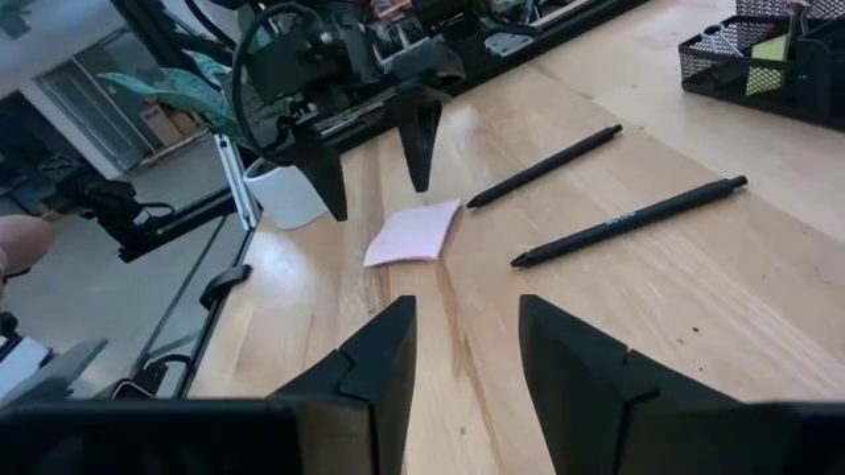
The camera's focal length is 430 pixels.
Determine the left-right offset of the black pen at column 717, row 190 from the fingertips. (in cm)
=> It comes to 16.5 centimetres right.
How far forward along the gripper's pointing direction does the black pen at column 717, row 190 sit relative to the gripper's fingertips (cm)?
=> 15.3 centimetres.
